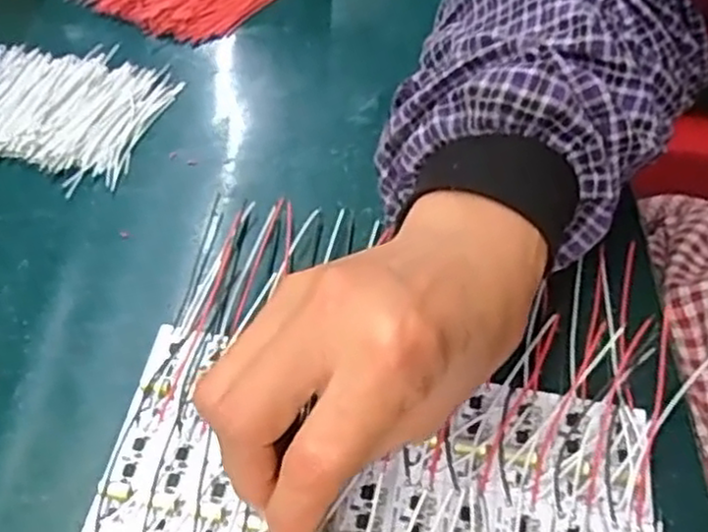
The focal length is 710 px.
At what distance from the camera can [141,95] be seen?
405 millimetres

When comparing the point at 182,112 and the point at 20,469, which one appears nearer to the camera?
the point at 20,469

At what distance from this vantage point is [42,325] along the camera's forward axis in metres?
0.30

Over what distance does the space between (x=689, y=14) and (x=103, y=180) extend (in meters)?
0.28

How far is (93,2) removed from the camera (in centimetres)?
46.4

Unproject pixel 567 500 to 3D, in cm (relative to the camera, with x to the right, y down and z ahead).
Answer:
(7.5, 8.5, 26.6)

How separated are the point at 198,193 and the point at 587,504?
22.5 cm

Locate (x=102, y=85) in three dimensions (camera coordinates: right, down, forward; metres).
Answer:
(-0.146, -0.104, 0.406)

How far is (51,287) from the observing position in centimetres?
31.6

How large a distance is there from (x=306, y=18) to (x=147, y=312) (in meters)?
0.25

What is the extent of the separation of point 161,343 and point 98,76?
7.70 inches

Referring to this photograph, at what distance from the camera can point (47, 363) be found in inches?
11.30

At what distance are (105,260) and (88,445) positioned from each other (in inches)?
3.82

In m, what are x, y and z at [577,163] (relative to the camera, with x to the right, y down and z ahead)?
(0.083, -0.038, 0.294)

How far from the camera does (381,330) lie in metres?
0.20

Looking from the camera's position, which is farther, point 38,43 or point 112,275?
point 38,43

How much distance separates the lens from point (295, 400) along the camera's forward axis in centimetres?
21.4

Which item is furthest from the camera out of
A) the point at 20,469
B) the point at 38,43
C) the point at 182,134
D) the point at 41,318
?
the point at 38,43

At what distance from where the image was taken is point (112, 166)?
14.58 inches

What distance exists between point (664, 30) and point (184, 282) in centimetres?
23.6

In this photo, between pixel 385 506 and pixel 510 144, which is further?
pixel 510 144

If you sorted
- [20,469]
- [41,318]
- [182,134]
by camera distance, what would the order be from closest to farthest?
1. [20,469]
2. [41,318]
3. [182,134]

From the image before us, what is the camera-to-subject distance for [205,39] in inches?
17.55
